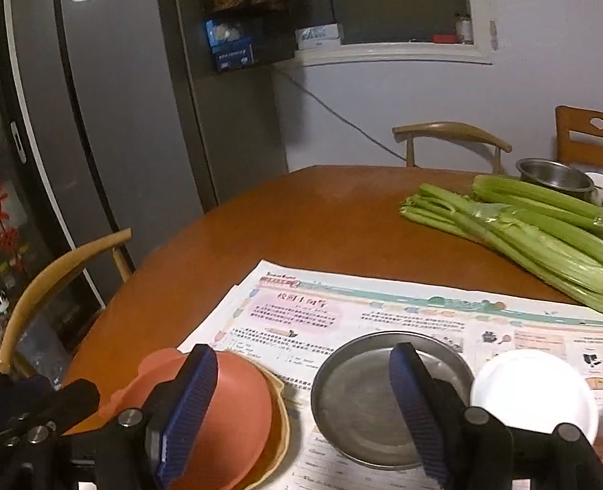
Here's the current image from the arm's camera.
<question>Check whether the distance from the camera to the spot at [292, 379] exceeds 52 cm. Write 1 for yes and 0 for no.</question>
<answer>0</answer>
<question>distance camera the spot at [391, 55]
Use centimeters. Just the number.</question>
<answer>116.9</answer>
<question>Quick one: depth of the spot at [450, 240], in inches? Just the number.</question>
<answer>18.2</answer>
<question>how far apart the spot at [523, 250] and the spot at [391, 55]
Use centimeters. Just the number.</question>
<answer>111.8</answer>
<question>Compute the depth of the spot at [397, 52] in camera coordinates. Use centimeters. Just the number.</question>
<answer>115.6</answer>
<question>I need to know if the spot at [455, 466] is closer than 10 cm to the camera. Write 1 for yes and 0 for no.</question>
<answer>1</answer>
